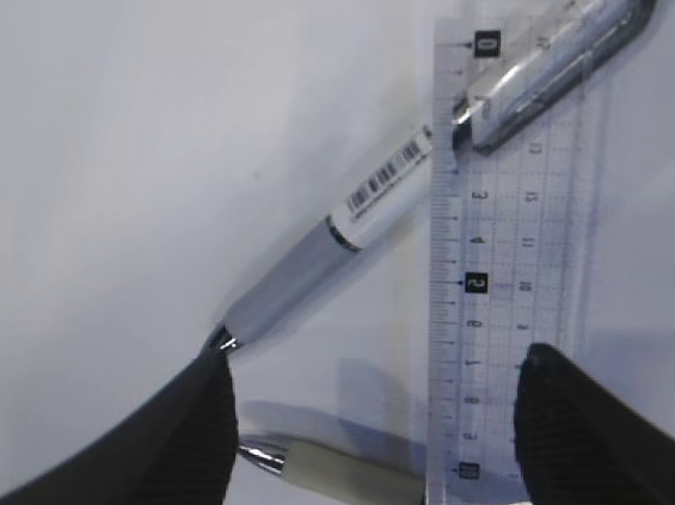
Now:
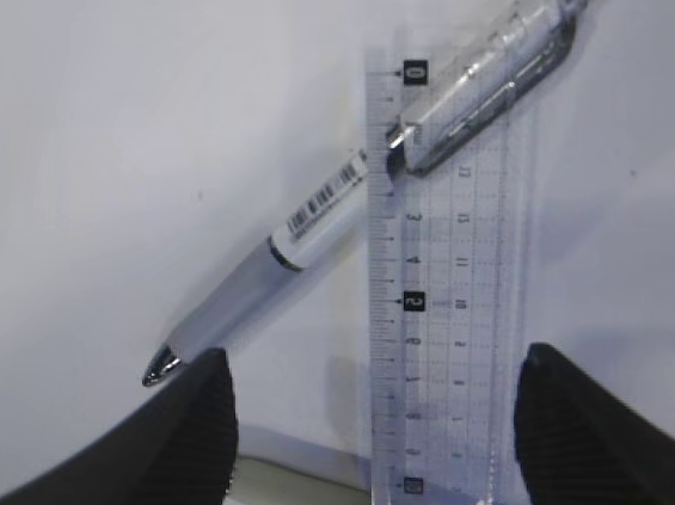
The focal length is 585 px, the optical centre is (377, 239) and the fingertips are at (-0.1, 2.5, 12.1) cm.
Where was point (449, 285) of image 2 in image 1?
[513, 267]
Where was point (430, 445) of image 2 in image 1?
[488, 431]
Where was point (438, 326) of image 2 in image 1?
[500, 308]
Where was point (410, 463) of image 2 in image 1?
[466, 448]
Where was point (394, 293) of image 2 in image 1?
[456, 274]
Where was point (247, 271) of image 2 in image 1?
[305, 251]
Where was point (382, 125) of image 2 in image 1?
[450, 100]
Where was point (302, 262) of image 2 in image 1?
[361, 242]
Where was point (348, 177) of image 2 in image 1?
[411, 154]
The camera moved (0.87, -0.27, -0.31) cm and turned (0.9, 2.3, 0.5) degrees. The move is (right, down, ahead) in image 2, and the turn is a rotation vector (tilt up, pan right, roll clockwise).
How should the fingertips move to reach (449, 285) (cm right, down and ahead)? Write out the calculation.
In image 1: (513, 267)
Lens distortion: small
Corrected for the turn = (513, 267) rotated by (-0.9, -2.3, -0.5) degrees = (489, 275)
Shift in x = 489 - 449 = 40 px
Pixels from centre = 489 - 377 = 112 px
Depth = (focal length * move right - pixels from centre * move ahead) / shift = (585 * 0.87 - 112 * (-0.31)) / 40 = (508.95 - (-34.72)) / 40 = 543.67 / 40 = 13.6 cm
Right of the camera = (x - centre x) * depth / focal length = (449 - 377) * 13.6 / 585 = 1.7 cm
Down from the camera = (y - centre y) * depth / focal length = (285 - 239) * 13.6 / 585 = 1.1 cm
From the fingertips = (right, down, depth) - fingertips = (1.7, 1.1, 13.6) - (-0.1, 2.5, 12.1) = (1.8, -1.4, 1.5) cm
Between the fingers? no
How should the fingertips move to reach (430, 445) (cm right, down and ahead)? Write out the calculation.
In image 1: (488, 431)
Lens distortion: small
Corrected for the turn = (488, 431) rotated by (-0.9, -2.3, -0.5) degrees = (466, 439)
Shift in x = 466 - 430 = 36 px
Pixels from centre = 466 - 377 = 89 px
Depth = (focal length * move right - pixels from centre * move ahead) / shift = (585 * 0.87 - 89 * (-0.31)) / 36 = (508.95 - (-27.59)) / 36 = 536.54 / 36 = 14.9 cm
Right of the camera = (x - centre x) * depth / focal length = (430 - 377) * 14.9 / 585 = 1.3 cm
Down from the camera = (y - centre y) * depth / focal length = (445 - 239) * 14.9 / 585 = 5.2 cm
From the fingertips = (right, down, depth) - fingertips = (1.3, 5.2, 14.9) - (-0.1, 2.5, 12.1) = (1.4, 2.7, 2.8) cm
Between the fingers? no
